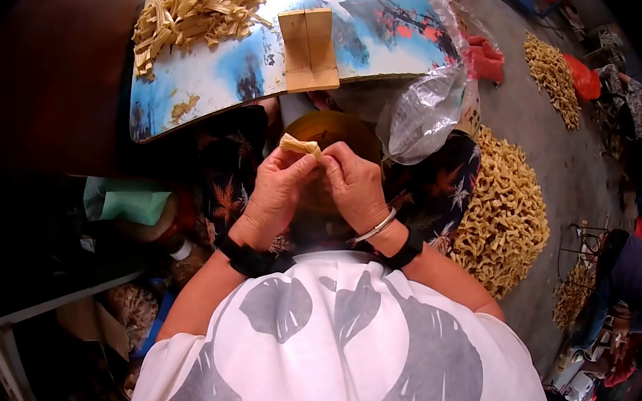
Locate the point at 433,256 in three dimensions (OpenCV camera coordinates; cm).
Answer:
(14.8, 7.0, 29.1)

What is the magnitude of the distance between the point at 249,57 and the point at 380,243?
337 mm

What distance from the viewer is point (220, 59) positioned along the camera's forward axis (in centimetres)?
32.6

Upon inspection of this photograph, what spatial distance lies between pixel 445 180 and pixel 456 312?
0.898 feet

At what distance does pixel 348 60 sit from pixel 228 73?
0.597 feet

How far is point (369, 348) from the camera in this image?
164 millimetres

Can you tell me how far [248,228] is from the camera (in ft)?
0.964

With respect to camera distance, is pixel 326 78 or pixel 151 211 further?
pixel 151 211

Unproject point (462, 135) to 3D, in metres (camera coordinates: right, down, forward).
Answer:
(0.283, -0.137, 0.421)

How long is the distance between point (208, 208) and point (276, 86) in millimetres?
231

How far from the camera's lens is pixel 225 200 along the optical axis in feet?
1.251

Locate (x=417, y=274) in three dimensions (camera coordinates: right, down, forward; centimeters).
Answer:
(12.6, 9.3, 29.0)

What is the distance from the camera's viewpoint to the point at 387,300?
8.63 inches

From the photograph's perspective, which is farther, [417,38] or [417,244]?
[417,38]

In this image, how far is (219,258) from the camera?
284 millimetres

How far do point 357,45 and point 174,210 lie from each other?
0.692 meters

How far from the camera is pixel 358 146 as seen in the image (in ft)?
2.397

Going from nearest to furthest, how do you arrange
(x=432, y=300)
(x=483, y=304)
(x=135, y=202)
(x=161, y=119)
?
(x=432, y=300)
(x=483, y=304)
(x=161, y=119)
(x=135, y=202)

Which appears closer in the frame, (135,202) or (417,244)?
(417,244)

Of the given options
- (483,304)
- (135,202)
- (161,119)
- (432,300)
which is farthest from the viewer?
(135,202)

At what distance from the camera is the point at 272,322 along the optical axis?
18.7 centimetres

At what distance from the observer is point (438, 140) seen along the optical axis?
33.0 centimetres

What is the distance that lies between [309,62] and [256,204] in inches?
8.45
